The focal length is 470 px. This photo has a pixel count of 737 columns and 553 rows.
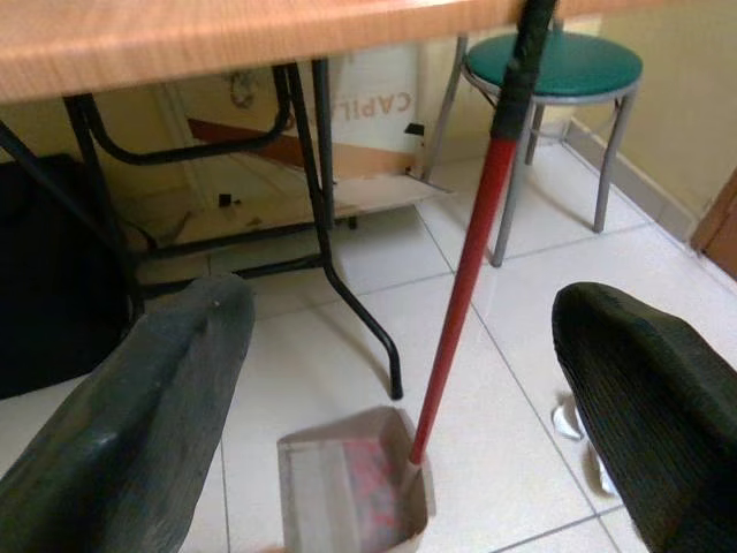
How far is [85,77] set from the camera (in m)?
0.246

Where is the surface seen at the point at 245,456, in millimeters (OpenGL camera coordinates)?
(-210, -319, -804)

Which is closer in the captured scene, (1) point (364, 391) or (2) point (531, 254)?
(1) point (364, 391)

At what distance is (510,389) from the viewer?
872 millimetres

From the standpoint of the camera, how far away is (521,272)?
1065 mm

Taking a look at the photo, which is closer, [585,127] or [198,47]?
[198,47]

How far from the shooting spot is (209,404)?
77 millimetres

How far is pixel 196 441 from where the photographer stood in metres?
0.072

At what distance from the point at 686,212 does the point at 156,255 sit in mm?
1166

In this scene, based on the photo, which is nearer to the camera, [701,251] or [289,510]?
[289,510]

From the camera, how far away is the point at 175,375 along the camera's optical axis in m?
0.064

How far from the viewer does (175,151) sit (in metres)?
0.766

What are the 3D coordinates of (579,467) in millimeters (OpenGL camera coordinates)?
(353, -324, -772)

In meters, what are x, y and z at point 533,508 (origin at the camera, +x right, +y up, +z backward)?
(0.262, -0.372, -0.731)

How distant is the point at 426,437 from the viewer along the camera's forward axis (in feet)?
1.987

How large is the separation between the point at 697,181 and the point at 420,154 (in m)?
0.669

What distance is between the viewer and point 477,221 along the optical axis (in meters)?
0.357

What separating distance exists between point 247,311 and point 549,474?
2.669 feet

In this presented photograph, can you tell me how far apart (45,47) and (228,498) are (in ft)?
2.348

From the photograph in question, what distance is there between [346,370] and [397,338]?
0.127 m

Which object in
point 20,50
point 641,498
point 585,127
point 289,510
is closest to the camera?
point 641,498

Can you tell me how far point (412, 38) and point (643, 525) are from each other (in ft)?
0.882

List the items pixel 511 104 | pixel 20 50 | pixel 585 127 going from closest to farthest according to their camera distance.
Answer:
pixel 20 50 < pixel 511 104 < pixel 585 127
